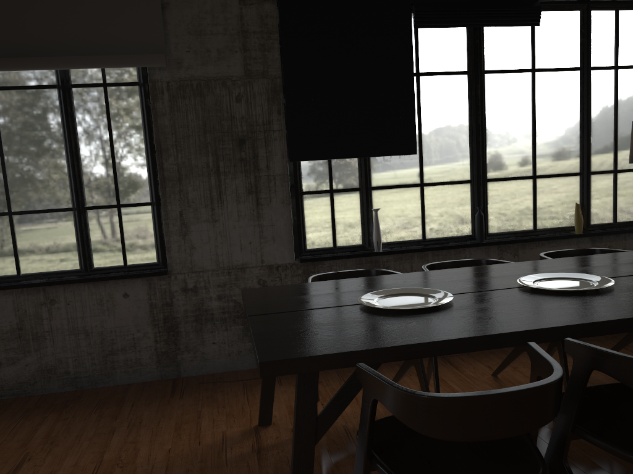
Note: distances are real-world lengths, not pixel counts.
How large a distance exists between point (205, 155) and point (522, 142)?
3091mm

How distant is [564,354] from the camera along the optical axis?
4114 millimetres

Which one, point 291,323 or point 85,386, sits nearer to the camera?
point 291,323

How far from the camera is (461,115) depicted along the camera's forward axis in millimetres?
5285

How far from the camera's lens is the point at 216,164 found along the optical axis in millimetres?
4835

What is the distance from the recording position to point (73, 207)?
4.75m

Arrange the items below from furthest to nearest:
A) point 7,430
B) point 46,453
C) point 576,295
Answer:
point 7,430, point 46,453, point 576,295

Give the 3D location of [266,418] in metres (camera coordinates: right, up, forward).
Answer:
(-0.36, -1.17, 3.90)

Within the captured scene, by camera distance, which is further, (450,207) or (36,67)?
(450,207)

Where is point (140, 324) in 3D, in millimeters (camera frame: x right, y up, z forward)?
(-1575, -623, 4891)

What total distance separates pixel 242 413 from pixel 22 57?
3335mm

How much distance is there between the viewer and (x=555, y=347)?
167 inches

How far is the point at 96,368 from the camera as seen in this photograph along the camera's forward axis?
4868mm

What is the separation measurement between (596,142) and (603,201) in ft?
2.02

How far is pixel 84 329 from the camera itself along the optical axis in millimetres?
4811

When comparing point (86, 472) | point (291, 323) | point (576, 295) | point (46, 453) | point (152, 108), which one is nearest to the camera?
point (291, 323)

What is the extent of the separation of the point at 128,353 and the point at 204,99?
235 centimetres

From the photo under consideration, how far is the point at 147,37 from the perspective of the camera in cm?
456

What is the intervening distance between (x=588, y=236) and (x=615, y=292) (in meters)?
2.78

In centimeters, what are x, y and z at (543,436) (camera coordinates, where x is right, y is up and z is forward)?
(145, -116, 350)

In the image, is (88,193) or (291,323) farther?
(88,193)

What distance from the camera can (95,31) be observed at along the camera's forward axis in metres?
4.49

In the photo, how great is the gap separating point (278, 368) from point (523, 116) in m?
4.26
